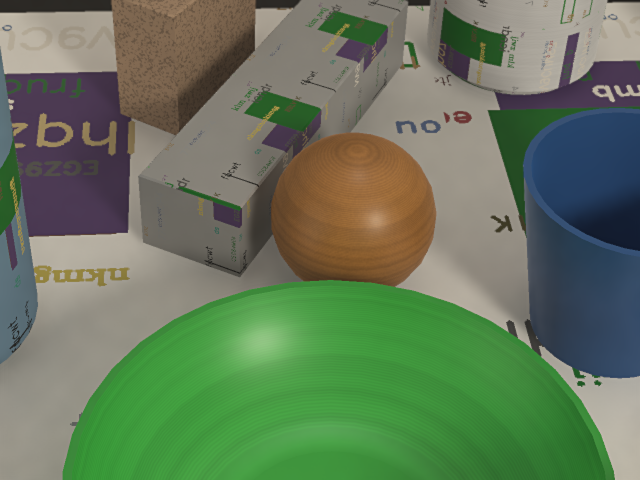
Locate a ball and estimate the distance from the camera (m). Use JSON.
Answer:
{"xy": [353, 211], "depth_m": 0.501}

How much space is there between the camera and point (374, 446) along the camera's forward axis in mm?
483

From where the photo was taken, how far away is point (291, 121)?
0.57 metres

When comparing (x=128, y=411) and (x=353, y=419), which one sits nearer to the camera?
(x=128, y=411)

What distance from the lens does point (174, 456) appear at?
0.47 m

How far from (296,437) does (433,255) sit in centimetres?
12.0

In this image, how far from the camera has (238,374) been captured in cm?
48.7

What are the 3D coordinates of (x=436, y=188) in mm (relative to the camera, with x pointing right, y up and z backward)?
(53, 23, -601)

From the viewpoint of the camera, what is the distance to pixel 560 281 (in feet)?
1.61

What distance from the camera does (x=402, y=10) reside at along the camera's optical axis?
0.64 m

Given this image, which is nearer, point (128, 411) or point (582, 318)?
point (128, 411)

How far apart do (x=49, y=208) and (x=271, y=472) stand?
0.581 feet

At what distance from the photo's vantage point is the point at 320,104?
22.87 inches

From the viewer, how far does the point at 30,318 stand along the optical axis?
51.6cm

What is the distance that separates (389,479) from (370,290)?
0.229 ft

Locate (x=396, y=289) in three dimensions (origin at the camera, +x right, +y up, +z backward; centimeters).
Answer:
(2.8, -1.8, -49.2)

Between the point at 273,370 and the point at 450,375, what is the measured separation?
65 mm

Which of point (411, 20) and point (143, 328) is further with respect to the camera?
point (411, 20)
